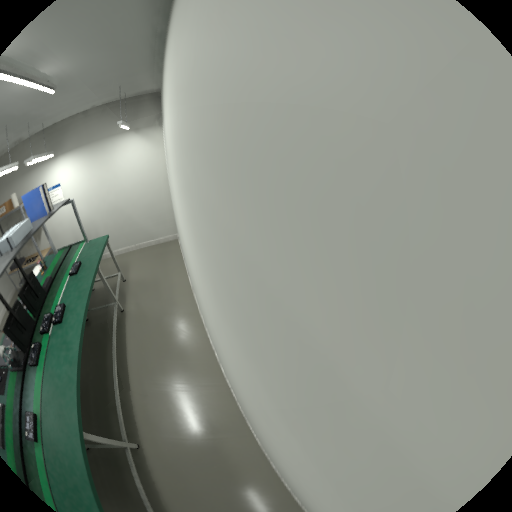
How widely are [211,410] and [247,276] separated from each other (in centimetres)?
172.6

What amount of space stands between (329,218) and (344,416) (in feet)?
0.281

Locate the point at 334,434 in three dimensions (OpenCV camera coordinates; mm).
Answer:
(44, 99, 70)

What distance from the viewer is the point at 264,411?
9.85 inches

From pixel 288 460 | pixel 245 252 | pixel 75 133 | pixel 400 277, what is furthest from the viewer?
pixel 75 133

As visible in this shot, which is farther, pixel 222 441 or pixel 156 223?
pixel 156 223

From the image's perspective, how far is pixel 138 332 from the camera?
5.939ft

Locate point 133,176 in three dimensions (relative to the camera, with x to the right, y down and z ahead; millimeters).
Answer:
(-1927, -1250, 2486)

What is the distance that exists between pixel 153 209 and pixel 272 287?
135.03 inches

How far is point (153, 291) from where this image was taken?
234.1 cm

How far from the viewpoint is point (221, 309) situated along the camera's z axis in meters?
0.312

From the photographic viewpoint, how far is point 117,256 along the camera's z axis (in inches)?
116.39

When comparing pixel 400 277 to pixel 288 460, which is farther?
pixel 288 460

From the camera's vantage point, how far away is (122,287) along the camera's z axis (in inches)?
92.66

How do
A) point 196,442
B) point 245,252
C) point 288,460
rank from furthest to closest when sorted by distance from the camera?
point 196,442
point 288,460
point 245,252

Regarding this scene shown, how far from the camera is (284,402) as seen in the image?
0.446ft

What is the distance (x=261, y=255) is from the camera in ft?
0.337

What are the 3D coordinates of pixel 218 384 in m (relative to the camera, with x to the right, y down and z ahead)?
(-0.331, 1.135, 1.452)

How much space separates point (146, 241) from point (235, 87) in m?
3.679

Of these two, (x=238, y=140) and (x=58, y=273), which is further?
(x=58, y=273)

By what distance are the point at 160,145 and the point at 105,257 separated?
222.0cm

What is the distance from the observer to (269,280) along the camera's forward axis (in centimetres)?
10.1

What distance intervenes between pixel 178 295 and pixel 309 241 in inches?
98.96
